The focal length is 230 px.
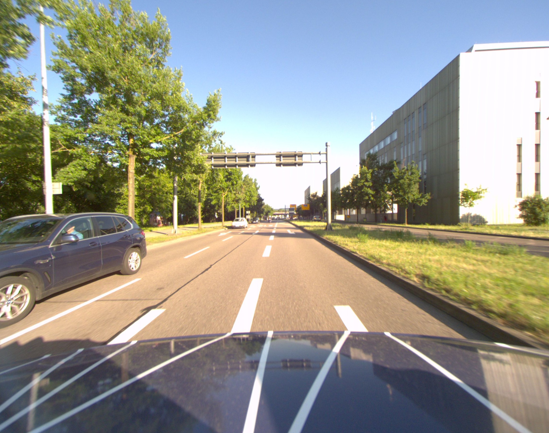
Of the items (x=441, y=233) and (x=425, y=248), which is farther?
(x=441, y=233)

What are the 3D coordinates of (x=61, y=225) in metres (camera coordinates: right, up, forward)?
(-4.46, -0.19, 4.65)

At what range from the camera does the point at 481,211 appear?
31.3 metres

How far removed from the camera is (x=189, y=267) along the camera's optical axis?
24.8 ft

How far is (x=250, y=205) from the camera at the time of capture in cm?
6290

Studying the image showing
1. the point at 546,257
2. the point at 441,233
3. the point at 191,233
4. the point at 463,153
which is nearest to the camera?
the point at 546,257

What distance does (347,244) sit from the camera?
1077 cm

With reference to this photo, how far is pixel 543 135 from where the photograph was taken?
31.2 metres

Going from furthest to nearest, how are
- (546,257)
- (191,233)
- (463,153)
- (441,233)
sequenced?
(463,153), (441,233), (191,233), (546,257)

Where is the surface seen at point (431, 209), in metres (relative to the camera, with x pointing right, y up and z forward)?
(25.40, 1.17, 37.51)

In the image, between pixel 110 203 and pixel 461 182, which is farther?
pixel 461 182

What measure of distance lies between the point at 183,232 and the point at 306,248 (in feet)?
48.3

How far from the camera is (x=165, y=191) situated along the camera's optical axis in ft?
109

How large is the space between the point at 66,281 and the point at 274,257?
629cm

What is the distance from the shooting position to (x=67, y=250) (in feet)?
14.0

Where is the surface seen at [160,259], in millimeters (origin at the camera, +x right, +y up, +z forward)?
(-4697, -1775, 9196)

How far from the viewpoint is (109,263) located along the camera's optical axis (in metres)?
5.40

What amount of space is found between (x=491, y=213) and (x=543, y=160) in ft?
31.9

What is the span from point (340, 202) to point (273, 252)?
56.1m

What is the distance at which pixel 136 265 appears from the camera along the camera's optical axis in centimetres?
648

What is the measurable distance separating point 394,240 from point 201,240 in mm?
12427

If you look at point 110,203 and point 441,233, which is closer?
point 110,203

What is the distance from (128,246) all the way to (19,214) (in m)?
14.8
